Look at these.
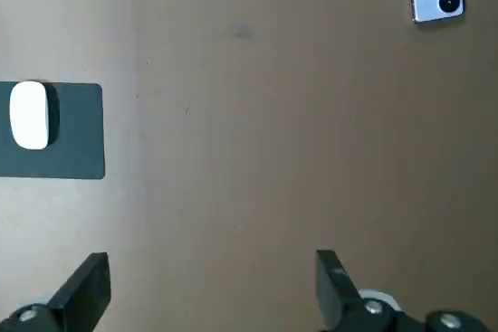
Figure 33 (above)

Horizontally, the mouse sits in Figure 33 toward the left.
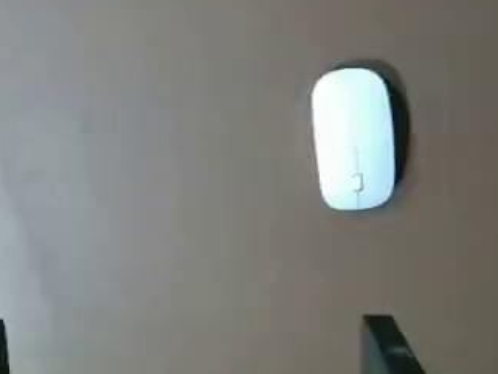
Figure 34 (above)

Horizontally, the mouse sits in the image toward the right.
